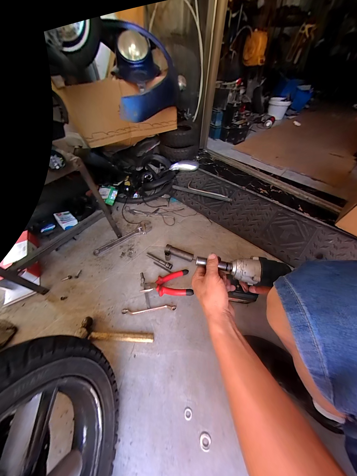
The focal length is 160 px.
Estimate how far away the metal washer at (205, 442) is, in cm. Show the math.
Opposite edges: (205, 431), (205, 452)
Actual span across the line of sight ~ 4.7 cm
Span in pixels = 452 - 431 = 21 px
Depth = focal length * actual span / span in pixels = 160 * 4.7 / 21 = 35.8 cm
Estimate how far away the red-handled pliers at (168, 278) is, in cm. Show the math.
Opposite edges: (143, 283), (188, 272)
Actual span across the line of sight ~ 17.3 cm
Span in pixels = sqrt((188 - 143)**2 + (283 - 272)**2) = 46 px
Depth = focal length * actual span / span in pixels = 160 * 17.3 / 46 = 60.2 cm
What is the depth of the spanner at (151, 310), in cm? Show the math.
Opposite edges: (121, 312), (176, 306)
Actual span across the line of sight ~ 19.0 cm
Span in pixels = sqrt((176 - 121)**2 + (312 - 306)**2) = 55 px
Depth = focal length * actual span / span in pixels = 160 * 19.0 / 55 = 55.3 cm
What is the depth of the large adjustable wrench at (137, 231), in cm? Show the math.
Opposite edges: (93, 253), (151, 223)
Actual span across the line of sight ~ 30.6 cm
Span in pixels = sqrt((151 - 93)**2 + (253 - 223)**2) = 65 px
Depth = focal length * actual span / span in pixels = 160 * 30.6 / 65 = 75.3 cm
